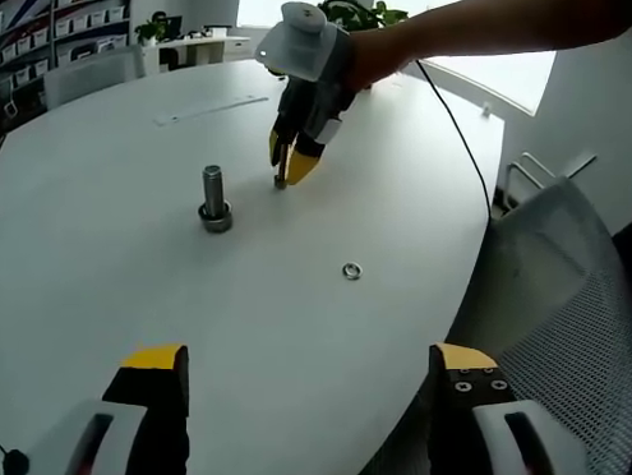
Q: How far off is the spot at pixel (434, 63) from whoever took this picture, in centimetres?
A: 203.9 cm.
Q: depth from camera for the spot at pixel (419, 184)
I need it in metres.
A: 0.417 m.
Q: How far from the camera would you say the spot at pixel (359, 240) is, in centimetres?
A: 29.6 cm.
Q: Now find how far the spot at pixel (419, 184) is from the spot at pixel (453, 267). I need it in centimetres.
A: 17.6 cm.
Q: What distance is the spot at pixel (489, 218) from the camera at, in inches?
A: 15.2 in.
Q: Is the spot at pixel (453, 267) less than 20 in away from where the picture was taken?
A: Yes.
